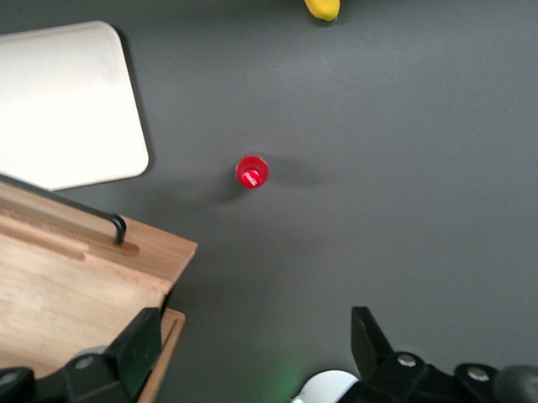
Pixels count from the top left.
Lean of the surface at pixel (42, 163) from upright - 90°
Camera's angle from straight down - 12°
